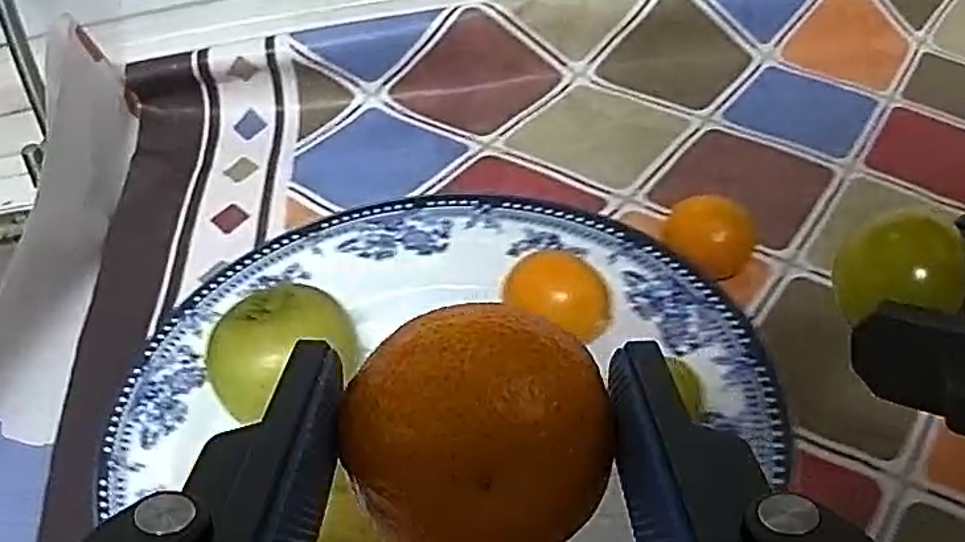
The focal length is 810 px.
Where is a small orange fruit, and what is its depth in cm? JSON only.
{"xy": [707, 226], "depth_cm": 29.5}
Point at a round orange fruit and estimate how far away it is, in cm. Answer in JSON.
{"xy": [472, 428], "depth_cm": 10.3}
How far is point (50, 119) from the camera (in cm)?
31.5
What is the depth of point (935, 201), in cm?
33.0
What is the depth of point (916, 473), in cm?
22.0
